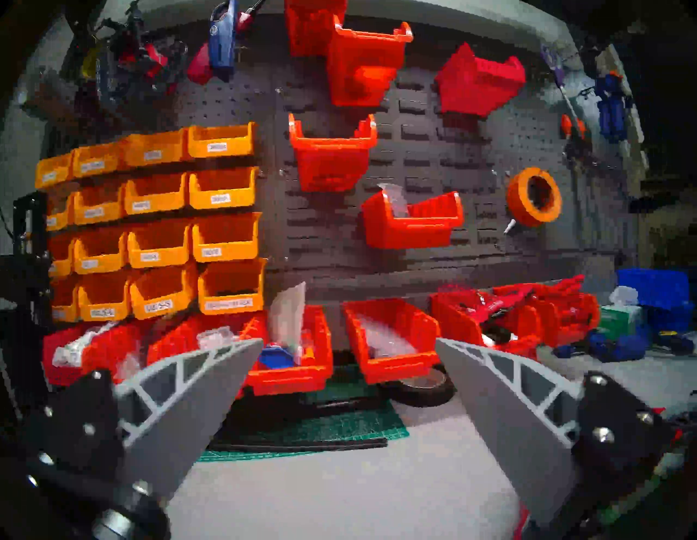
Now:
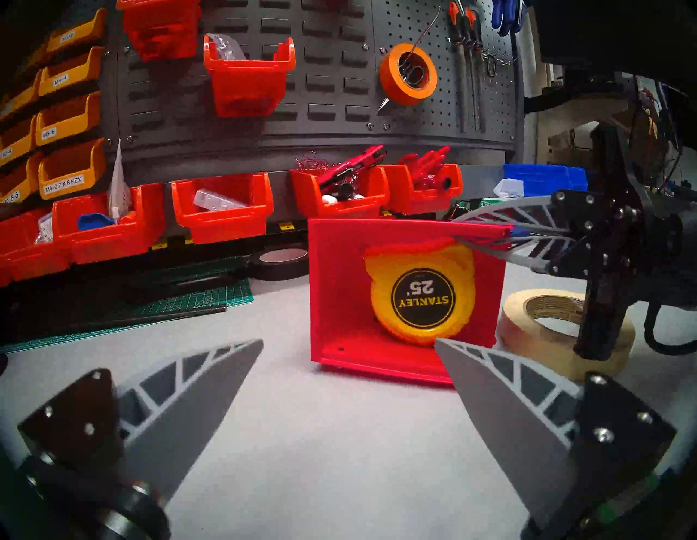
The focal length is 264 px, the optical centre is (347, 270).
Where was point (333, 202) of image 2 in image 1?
[491, 344]
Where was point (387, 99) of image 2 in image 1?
[514, 221]
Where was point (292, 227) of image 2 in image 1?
hidden
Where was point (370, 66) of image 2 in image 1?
[498, 190]
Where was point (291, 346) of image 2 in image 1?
[472, 499]
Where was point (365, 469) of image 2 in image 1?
out of view
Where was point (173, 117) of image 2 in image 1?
[327, 244]
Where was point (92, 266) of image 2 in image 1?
hidden
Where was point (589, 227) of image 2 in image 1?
out of view
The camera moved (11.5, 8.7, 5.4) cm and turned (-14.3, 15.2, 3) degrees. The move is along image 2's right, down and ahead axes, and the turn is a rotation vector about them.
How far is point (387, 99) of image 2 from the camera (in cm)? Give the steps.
Match in image 1: (514, 221)
Lens distortion: too large to triangulate
Estimated depth ~ 49.1 cm
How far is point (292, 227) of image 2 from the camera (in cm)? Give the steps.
Match in image 1: hidden, so can't triangulate
Estimated depth ~ 50.9 cm
